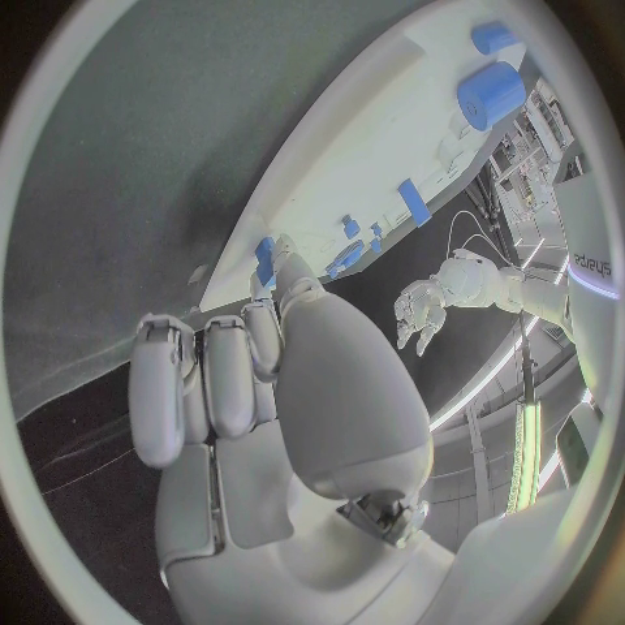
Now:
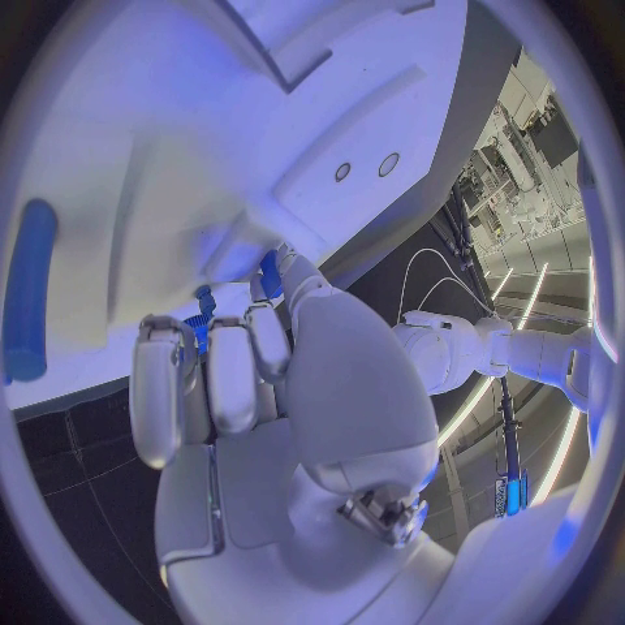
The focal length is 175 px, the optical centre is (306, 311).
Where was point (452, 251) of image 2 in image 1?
[482, 215]
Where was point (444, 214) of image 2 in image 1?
[476, 183]
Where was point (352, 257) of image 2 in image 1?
hidden
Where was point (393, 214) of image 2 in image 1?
[445, 190]
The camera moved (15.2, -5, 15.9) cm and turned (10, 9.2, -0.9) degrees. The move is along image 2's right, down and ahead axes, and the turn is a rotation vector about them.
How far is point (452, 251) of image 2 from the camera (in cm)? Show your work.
In image 1: (482, 215)
Lens distortion: too large to triangulate
Estimated depth: about 51.0 cm
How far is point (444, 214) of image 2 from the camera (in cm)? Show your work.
In image 1: (476, 183)
Lens distortion: too large to triangulate
Estimated depth: about 53.5 cm
